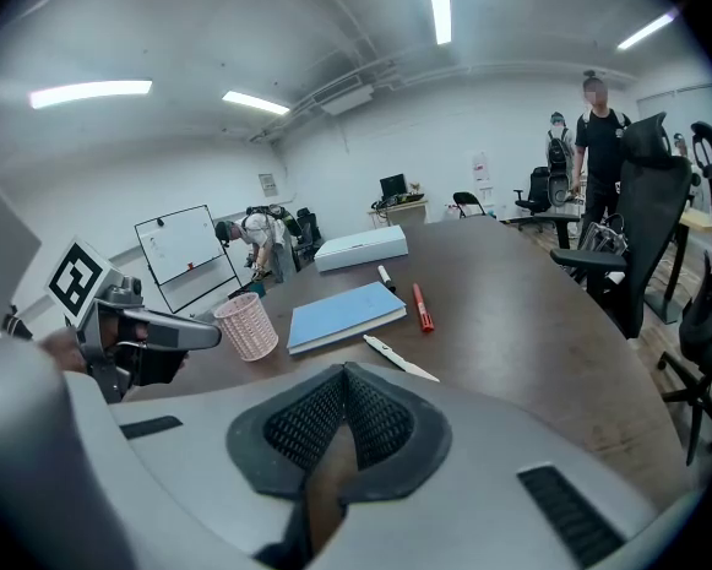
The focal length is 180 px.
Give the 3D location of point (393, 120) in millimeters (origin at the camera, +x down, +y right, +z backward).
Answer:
(-3150, 775, -2785)

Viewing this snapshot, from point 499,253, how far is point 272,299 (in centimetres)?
66.0

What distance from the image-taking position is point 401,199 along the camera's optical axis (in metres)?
2.71

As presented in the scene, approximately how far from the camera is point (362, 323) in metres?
0.31

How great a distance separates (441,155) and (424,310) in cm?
374.4

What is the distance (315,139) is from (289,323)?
471.3 cm

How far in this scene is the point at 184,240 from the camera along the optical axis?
215.2 cm

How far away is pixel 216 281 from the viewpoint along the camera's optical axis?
2716 millimetres

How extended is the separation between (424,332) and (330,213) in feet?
14.44

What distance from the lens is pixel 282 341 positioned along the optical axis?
338mm

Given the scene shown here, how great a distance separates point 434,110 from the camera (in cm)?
242.5

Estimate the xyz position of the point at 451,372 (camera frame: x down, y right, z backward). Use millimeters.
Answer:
(104, 113, -199)

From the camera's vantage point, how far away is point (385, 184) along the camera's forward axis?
300.5 centimetres

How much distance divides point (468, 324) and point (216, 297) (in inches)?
139.58

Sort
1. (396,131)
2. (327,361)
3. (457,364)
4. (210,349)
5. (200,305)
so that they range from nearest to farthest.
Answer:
(457,364) < (327,361) < (210,349) < (200,305) < (396,131)

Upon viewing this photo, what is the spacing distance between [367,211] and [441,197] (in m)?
1.57

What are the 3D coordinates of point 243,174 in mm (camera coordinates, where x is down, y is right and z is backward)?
(-2315, -2382, -3135)

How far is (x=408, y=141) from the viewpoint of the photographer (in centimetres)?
288.1

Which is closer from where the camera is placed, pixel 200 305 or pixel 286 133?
pixel 200 305

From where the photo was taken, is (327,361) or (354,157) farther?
(354,157)

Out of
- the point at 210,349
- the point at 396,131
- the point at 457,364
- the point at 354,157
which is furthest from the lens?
the point at 354,157

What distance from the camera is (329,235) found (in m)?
4.50

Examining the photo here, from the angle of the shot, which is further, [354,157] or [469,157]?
[354,157]
